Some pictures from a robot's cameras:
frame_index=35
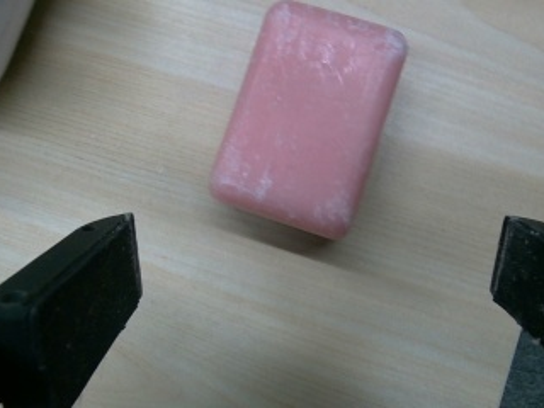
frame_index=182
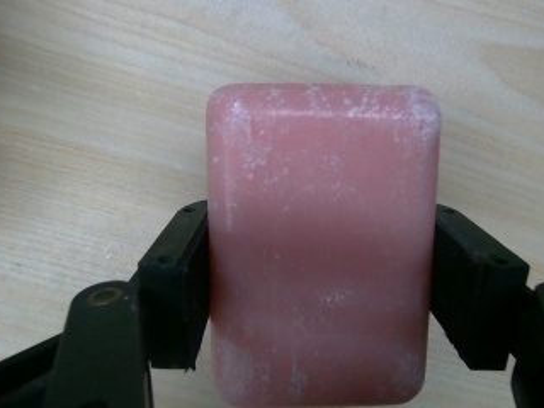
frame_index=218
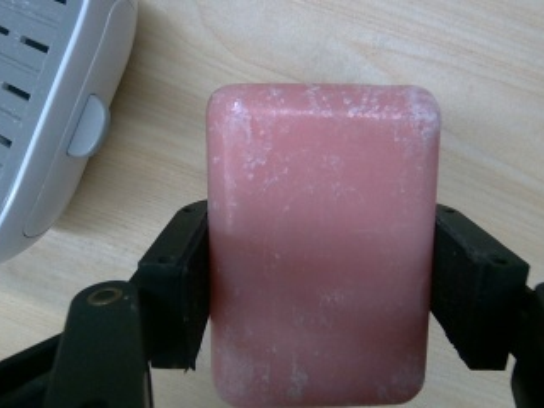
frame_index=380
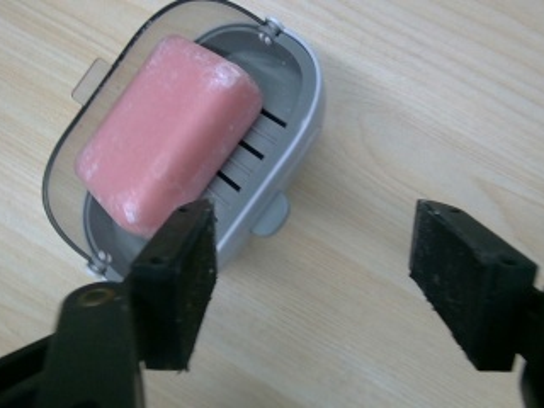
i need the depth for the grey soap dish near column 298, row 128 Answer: 14.3 cm
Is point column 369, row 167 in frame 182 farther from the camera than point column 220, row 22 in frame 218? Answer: no
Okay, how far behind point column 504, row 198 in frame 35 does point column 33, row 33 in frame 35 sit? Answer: 2.6 cm
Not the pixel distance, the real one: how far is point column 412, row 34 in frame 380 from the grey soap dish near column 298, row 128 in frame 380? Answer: 10.4 cm
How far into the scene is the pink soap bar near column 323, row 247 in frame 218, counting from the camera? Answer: 7.7 cm
